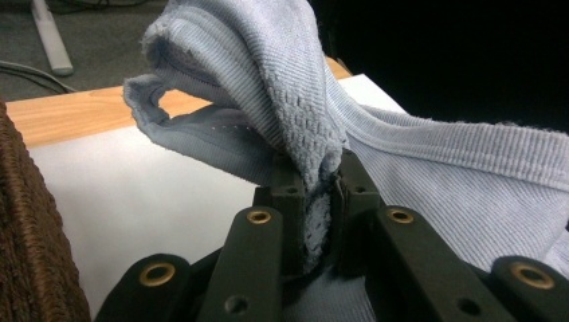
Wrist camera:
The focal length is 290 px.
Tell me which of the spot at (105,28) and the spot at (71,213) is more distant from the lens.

The spot at (105,28) is the farther one.

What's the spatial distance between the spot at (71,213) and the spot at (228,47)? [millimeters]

262 millimeters

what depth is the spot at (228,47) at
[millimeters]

92 millimeters.

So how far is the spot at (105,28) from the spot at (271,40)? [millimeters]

Somewhere around 1712 millimeters.

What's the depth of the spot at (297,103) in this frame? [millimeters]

The spot at (297,103) sits about 90 millimeters away.

